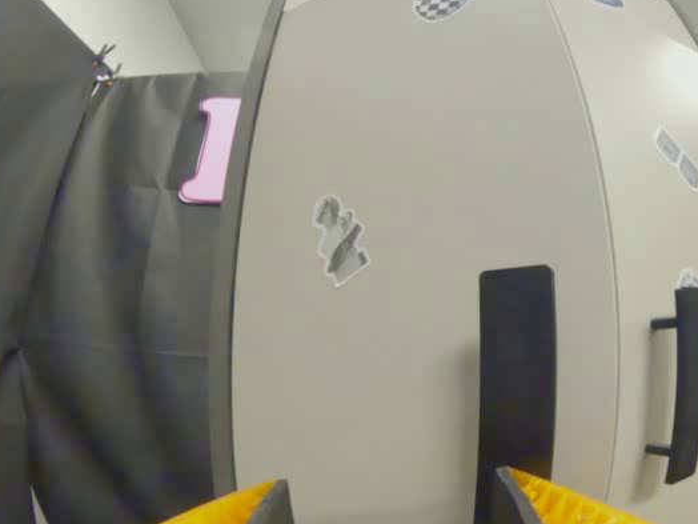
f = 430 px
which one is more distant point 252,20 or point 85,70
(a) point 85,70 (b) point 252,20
(b)
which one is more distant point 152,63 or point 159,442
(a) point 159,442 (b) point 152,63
(b)
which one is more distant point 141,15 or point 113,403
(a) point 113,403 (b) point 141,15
(b)
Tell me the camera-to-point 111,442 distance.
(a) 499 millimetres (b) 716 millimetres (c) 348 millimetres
(b)
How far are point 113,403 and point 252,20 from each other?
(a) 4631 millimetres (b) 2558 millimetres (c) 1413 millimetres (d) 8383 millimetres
(b)
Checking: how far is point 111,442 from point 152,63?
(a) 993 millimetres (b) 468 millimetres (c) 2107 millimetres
(c)
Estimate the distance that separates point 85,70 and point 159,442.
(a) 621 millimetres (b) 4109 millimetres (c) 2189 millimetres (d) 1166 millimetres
(d)
